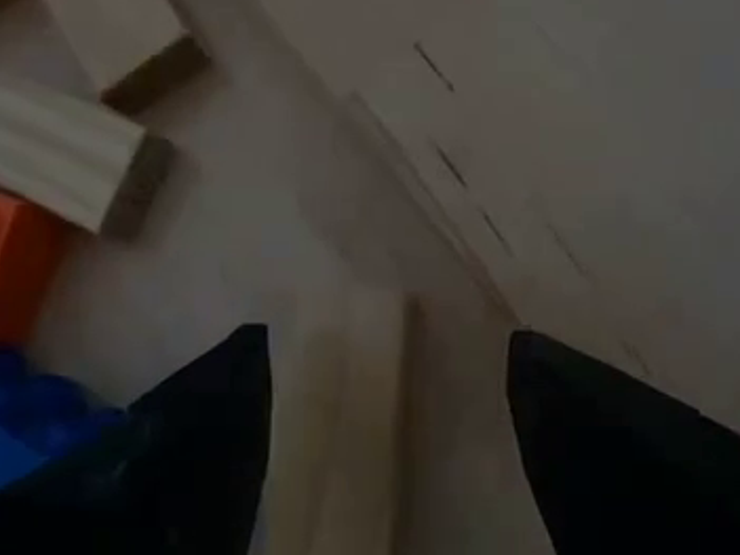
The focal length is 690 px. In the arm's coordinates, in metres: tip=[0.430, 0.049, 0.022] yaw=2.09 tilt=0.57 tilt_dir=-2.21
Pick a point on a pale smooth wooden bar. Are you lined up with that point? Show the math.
Pale smooth wooden bar: pixel (338, 444)
Going straight down, the gripper lands at: (422, 350)
Error right in the picture: about -0.017 m
Error up in the picture: about -0.019 m
Picture right, in the arm's axes = (cos(yaw), sin(yaw)) = (cos(2.09), sin(2.09)) = (-0.496, 0.868)
Picture up, in the arm's axes = (-sin(yaw), cos(yaw)) = (-0.868, -0.496)
Move = error right * picture right + error up * picture up = -0.017 * (-0.496, 0.868) + (-0.019) * (-0.868, -0.496) = (0.025, -0.005) m
Target = tip + move = (0.430, 0.049) + (0.025, -0.005) = (0.455, 0.044) m
Length of the move = sqrt(0.025^2 + (-0.005)^2) = 0.025 m
Lined up (within 0.02 m)? 0.025 >= 0.02, so no
